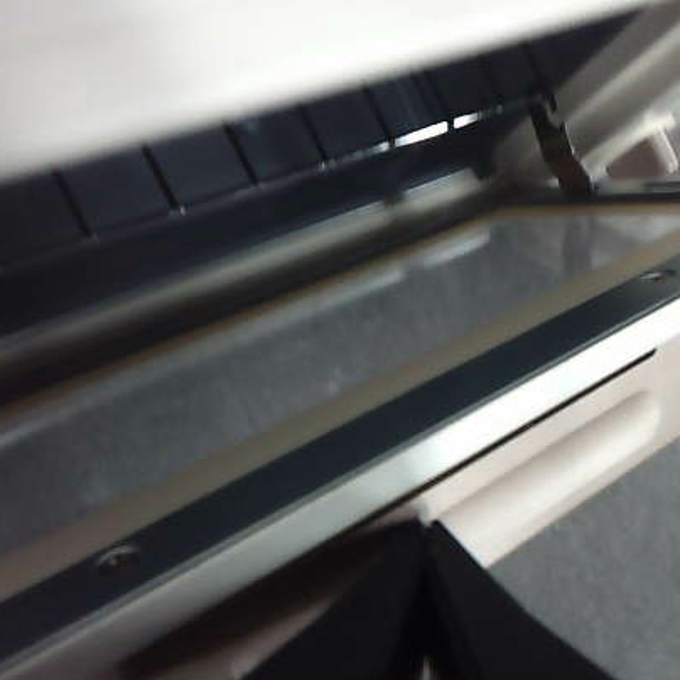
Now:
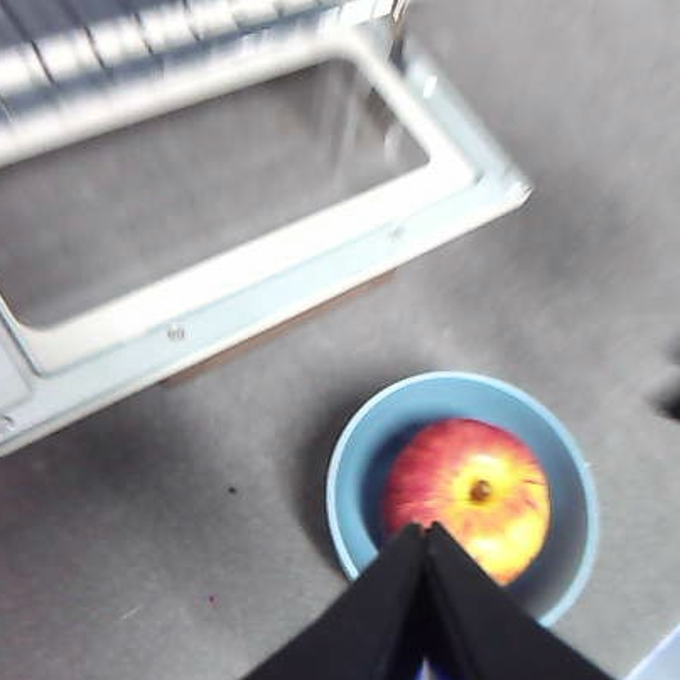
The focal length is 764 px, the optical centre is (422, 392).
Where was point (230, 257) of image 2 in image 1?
hidden
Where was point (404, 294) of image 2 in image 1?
hidden
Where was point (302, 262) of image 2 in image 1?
hidden
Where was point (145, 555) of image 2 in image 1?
out of view
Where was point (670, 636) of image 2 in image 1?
out of view
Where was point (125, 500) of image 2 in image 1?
out of view
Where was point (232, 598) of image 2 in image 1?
out of view
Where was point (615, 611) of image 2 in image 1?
out of view
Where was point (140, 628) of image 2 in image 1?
out of view
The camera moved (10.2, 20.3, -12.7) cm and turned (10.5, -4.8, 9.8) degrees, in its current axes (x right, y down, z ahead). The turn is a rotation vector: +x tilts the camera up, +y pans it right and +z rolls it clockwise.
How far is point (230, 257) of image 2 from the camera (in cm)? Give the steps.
In image 1: hidden, so can't triangulate
Depth by eye ≈ 35.5 cm
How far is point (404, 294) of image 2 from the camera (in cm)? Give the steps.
In image 1: hidden, so can't triangulate
Depth by eye ≈ 42.6 cm
